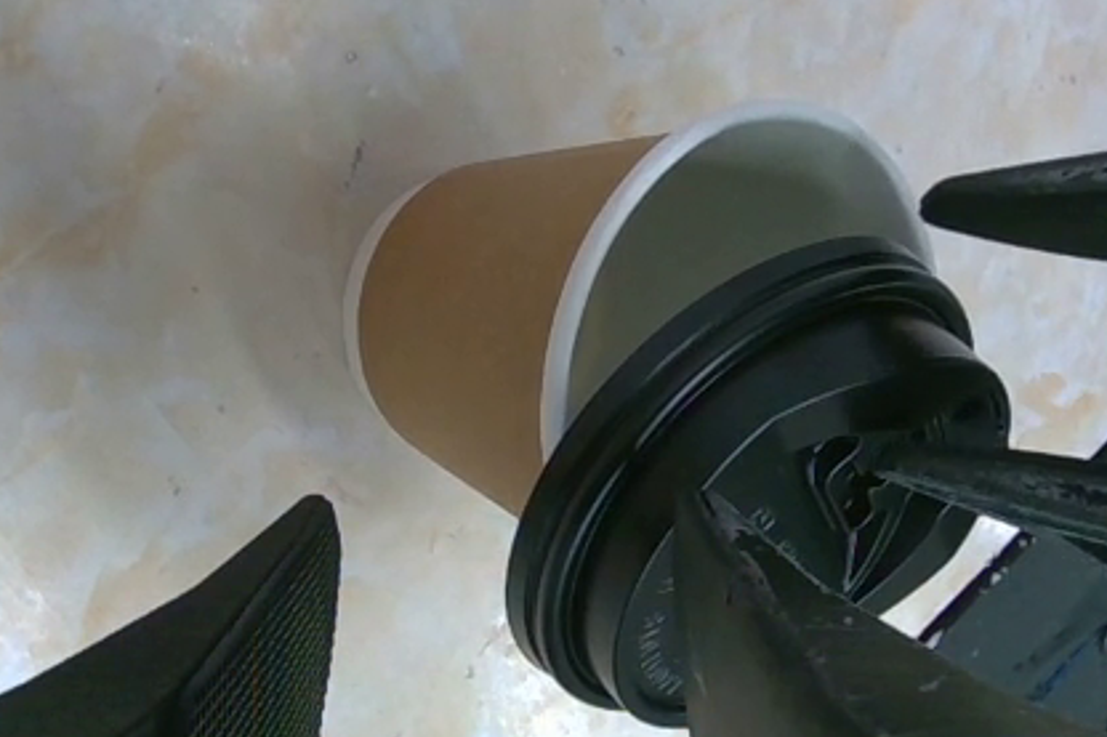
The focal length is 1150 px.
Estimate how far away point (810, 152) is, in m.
0.185
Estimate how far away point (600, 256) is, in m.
0.164
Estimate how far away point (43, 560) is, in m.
0.216
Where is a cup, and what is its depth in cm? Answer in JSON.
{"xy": [530, 264], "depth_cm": 17.5}
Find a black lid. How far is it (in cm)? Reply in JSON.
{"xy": [812, 360], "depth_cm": 16.0}
